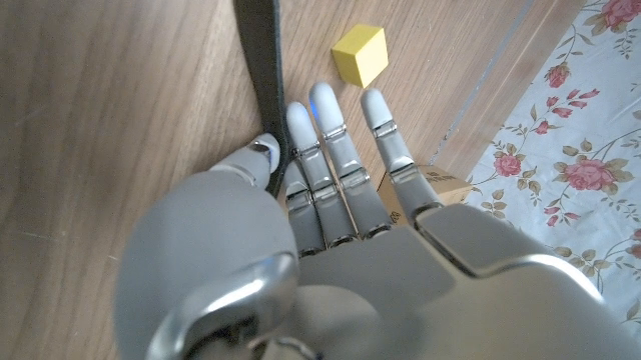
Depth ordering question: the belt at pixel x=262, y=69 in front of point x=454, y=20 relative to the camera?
Yes.

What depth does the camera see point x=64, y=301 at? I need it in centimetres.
13.6 cm.

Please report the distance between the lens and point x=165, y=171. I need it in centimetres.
13.5 cm.

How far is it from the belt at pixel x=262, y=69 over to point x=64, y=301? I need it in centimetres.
17.6 cm.

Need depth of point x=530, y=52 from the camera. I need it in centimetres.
39.7 cm.

